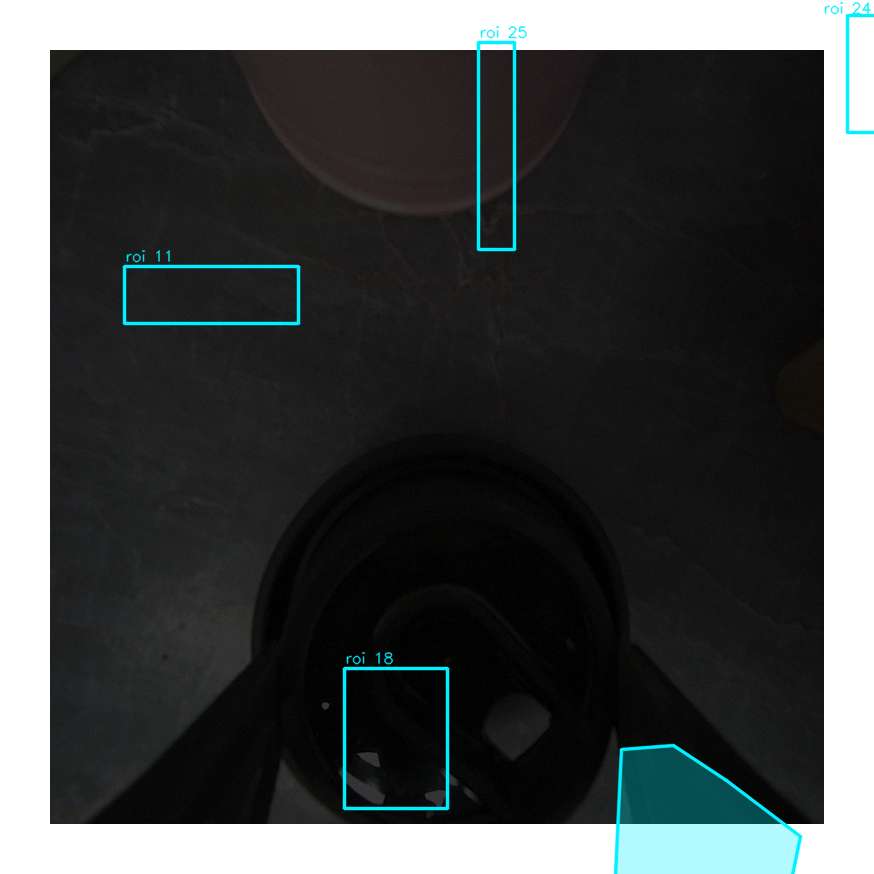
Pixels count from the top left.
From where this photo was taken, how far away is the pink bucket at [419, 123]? 79 mm
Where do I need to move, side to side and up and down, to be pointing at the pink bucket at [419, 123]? left by 4 mm, up by 98 mm
